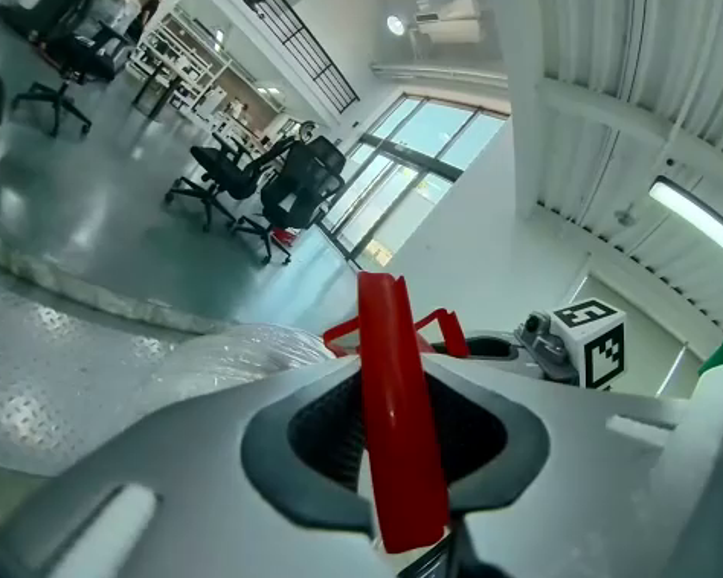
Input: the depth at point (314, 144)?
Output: 150.6 cm
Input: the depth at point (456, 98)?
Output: 387.4 cm
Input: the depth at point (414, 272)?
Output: 345.4 cm
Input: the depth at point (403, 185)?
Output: 439.4 cm
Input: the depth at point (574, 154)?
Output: 133.2 cm
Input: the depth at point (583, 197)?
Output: 168.1 cm
